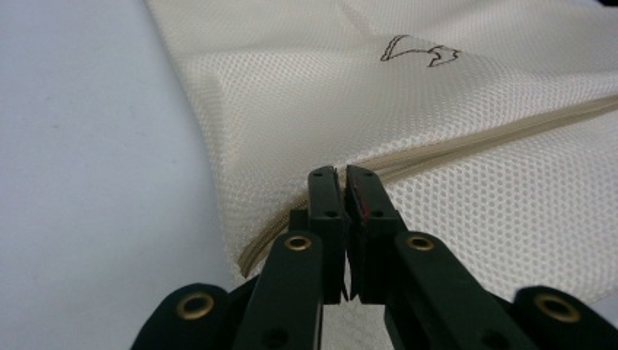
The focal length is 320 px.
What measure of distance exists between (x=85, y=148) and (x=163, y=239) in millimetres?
84

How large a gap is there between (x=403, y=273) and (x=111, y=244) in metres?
0.175

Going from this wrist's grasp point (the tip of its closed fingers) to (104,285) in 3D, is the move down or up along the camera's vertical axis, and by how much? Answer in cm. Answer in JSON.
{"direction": "down", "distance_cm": 5.2}

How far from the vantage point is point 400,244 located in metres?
0.073

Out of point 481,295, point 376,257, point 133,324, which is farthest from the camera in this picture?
point 133,324

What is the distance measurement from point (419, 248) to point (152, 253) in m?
0.162

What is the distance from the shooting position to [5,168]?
0.621 feet

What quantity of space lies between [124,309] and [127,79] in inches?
6.47

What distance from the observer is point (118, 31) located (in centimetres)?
25.7

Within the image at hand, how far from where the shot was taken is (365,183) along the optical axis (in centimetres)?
10.3

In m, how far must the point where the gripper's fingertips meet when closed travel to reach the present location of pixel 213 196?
0.117

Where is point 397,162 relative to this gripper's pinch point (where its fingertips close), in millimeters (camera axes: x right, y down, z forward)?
(39, -14, 61)

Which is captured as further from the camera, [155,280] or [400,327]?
[155,280]

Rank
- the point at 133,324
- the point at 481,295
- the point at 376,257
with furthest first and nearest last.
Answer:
1. the point at 133,324
2. the point at 376,257
3. the point at 481,295

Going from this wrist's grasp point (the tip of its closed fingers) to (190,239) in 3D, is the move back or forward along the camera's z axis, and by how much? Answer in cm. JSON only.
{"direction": "forward", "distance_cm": 7.6}

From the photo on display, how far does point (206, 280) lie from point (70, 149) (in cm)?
12.4

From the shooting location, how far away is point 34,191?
0.186m

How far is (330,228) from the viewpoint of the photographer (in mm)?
81

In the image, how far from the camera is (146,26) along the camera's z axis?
10.41 inches

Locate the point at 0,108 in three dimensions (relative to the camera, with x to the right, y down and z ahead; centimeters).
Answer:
(-20.3, -4.4, 20.7)

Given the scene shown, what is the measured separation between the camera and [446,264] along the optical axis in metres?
0.066

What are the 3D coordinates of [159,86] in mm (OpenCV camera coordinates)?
(-113, -67, 238)

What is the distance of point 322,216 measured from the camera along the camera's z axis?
8.1cm

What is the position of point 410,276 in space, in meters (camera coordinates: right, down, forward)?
(0.021, 0.021, 0.065)
